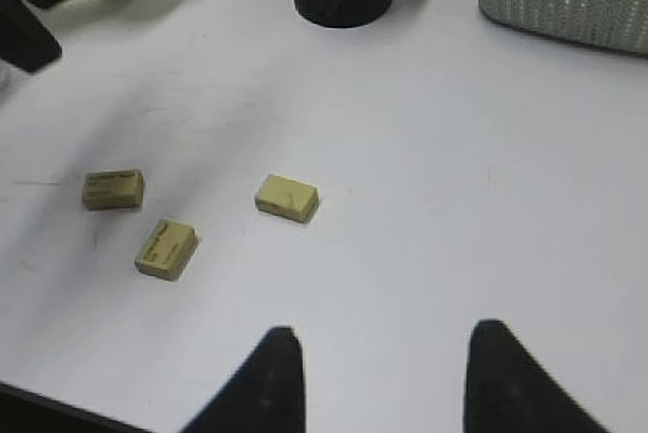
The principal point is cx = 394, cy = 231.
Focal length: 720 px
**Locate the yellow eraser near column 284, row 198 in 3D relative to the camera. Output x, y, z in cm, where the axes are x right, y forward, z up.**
(-6.4, 42.0, 1.9)

